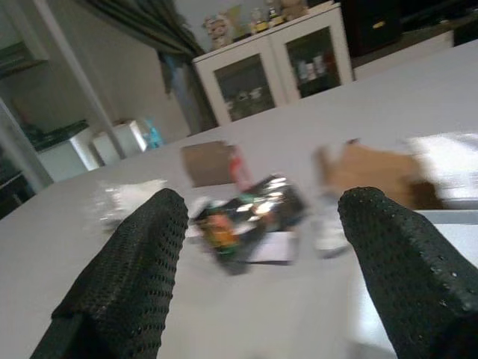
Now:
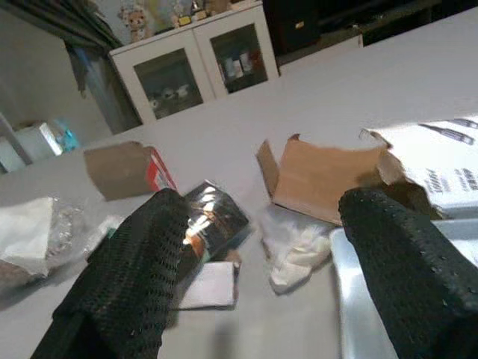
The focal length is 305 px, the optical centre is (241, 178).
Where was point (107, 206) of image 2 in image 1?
[196, 191]
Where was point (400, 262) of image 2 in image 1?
on the gripper
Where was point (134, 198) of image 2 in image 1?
[217, 186]
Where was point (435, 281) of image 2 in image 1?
on the gripper
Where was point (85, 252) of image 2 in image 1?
hidden
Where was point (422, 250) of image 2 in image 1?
on the gripper
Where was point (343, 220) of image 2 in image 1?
on the gripper
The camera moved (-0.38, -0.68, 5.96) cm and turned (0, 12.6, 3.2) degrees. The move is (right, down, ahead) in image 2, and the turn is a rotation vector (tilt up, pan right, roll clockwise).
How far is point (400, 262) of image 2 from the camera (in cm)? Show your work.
In image 1: it moves with the camera, so can't triangulate
Depth by eye ≈ 7.0 cm
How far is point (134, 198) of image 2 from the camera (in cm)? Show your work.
In image 1: (217, 186)
Lens distortion: small
Corrected for the turn = (217, 186) rotated by (0, -12.6, -3.2) degrees = (148, 190)
Disparity in x = 148 − 134 = 14 px
Pixels from centre = 148 − 241 = -93 px
Depth = (focal length × move right − pixels from centre × move ahead) / disparity = (305 × (-0.38) − (-93) × 5.96) / 14 = (-115.9 − (-554.28)) / 14 = 438.38 / 14 = 31.3 cm
